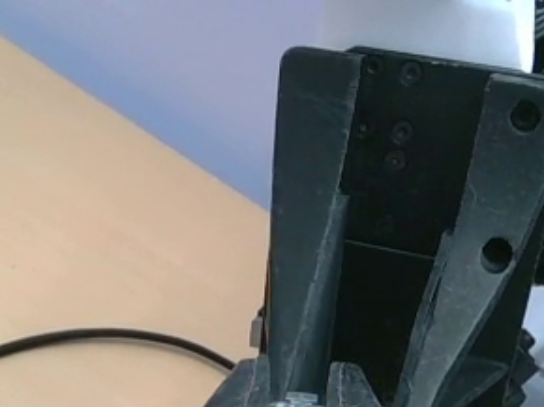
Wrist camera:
Hey, which is nearer the camera, the spot at (x=316, y=15) or the spot at (x=453, y=21)?
=> spot at (x=453, y=21)
Please tell me the depth of the spot at (x=385, y=14) as seen from the camera. (in cm) Round it.
=> 20
Between the spot at (x=516, y=199) and the spot at (x=471, y=180), how far is it (cm)? Round it.
=> 1
quick q: the spot at (x=331, y=60) under 27 centimeters from the cam? Reply YES or NO.
=> YES
